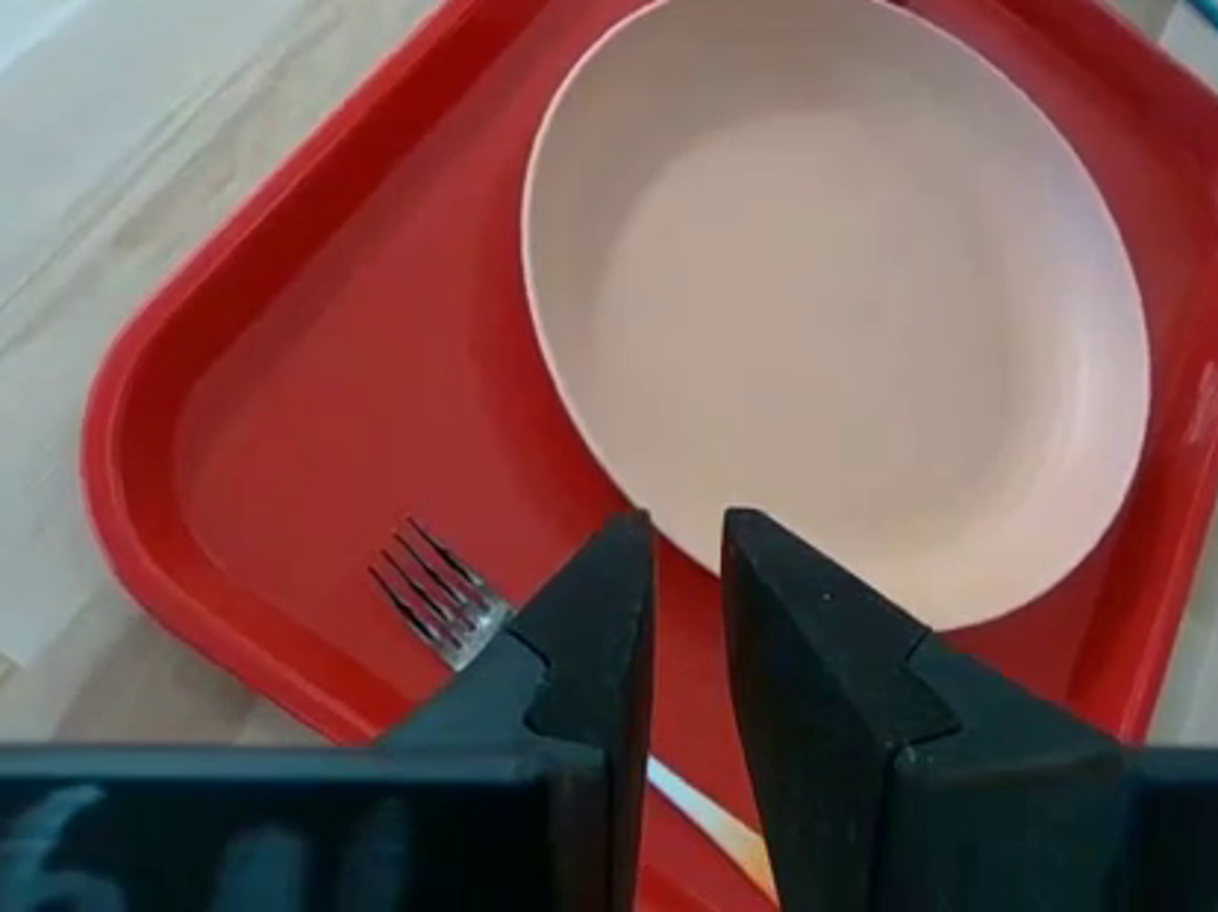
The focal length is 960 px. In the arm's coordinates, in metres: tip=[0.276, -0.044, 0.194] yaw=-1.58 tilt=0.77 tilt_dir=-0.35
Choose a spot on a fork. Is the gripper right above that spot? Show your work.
Fork: at (457, 613)
Going straight down, the gripper lands at: (437, 679)
Offset right in the image ≈ 0.005 m
Offset up in the image ≈ 0.020 m
Image right, in the arm's axes = (cos(yaw), sin(yaw)) = (cos(-1.58), sin(-1.58)) = (-0.009, -1.000)
Image up, in the arm's axes = (-sin(yaw), cos(yaw)) = (1.000, -0.009)
Move = offset right · image right + offset up · image up = 0.005 · (-0.009, -1.000) + 0.020 · (1.000, -0.009) = (0.020, -0.005) m
Goal = tip + move = (0.276, -0.044) + (0.020, -0.005) = (0.296, -0.049) m
Length of the move = √(0.020² + (-0.005)²) = 0.021 m
Lined up (within 0.02 m)? 0.021 ≥ 0.02, so no
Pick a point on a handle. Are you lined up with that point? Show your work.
Handle: at (725, 828)
Going straight down, the gripper lands at: (437, 679)
Offset right in the image ≈ 0.093 m
Offset up in the image ≈ -0.043 m
Image right, in the arm's axes = (cos(yaw), sin(yaw)) = (cos(-1.58), sin(-1.58)) = (-0.009, -1.000)
Image up, in the arm's axes = (-sin(yaw), cos(yaw)) = (1.000, -0.009)
Move = offset right · image right + offset up · image up = 0.093 · (-0.009, -1.000) + (-0.043) · (1.000, -0.009) = (-0.044, -0.093) m
Goal = tip + move = (0.276, -0.044) + (-0.044, -0.093) = (0.232, -0.137) m
Length of the move = √((-0.044)² + (-0.093)²) = 0.103 m
Lined up (within 0.02 m)? 0.103 ≥ 0.02, so no
